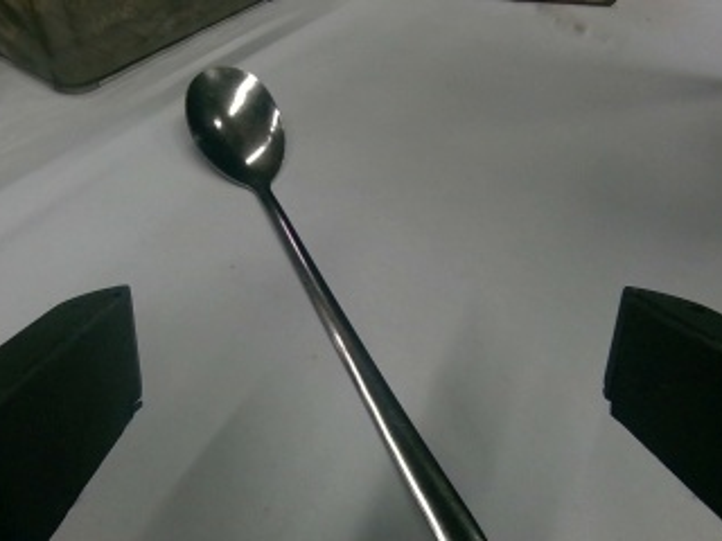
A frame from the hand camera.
<question>Which has the larger distance to the camera, the surface at [504, 519] or the surface at [540, 386]?</question>
<answer>surface at [540, 386]</answer>
<question>Which has the larger distance to the camera, the spoon located at [301, 246] or the surface at [423, 145]?</question>
<answer>surface at [423, 145]</answer>
<question>Which has the larger distance to the camera, the surface at [152, 492] or the surface at [574, 113]?</question>
<answer>surface at [574, 113]</answer>
<question>Which has the larger distance to the camera, the surface at [350, 442] or the surface at [100, 339]?</question>
<answer>surface at [350, 442]</answer>
<question>What is the distance between the spoon located at [301, 246] and the surface at [504, 519], measured point to point? [millimeters]</question>
<answer>99</answer>
<question>how far is it the surface at [574, 113] to the surface at [100, 339]
[millimeters]</question>
<answer>255</answer>
